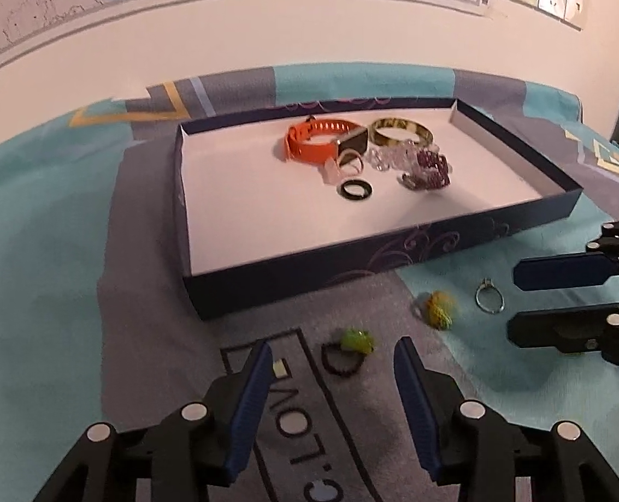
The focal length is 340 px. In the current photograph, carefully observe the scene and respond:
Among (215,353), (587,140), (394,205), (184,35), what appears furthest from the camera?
(587,140)

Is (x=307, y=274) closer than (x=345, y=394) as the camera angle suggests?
No

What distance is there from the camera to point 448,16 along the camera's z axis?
0.347m

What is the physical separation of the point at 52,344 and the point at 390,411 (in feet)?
0.591

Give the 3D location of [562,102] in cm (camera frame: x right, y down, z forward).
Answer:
(48.3, -29.7, 46.7)

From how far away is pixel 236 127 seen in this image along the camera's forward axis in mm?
280

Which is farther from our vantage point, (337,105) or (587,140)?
(587,140)

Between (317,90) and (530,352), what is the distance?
34.3 cm

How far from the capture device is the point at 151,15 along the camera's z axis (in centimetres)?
26.1

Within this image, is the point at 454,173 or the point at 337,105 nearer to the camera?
the point at 454,173

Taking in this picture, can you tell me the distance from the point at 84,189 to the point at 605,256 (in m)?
0.379

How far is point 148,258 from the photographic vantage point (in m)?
0.188

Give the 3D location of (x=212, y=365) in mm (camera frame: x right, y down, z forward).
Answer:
(-45, 51, 141)

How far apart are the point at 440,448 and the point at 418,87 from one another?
1.430 ft

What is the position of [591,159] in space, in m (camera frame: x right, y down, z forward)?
(0.374, -0.128, 0.320)

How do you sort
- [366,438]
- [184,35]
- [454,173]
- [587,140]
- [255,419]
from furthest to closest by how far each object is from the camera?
1. [587,140]
2. [184,35]
3. [454,173]
4. [366,438]
5. [255,419]

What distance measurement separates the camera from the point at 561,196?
0.647 feet

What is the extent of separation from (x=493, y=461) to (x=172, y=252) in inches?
7.47

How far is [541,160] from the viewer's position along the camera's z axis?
0.797 ft

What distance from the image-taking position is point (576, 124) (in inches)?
17.03

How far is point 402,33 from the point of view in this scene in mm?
356

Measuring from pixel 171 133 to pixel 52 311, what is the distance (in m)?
0.249

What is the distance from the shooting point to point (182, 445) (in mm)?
63
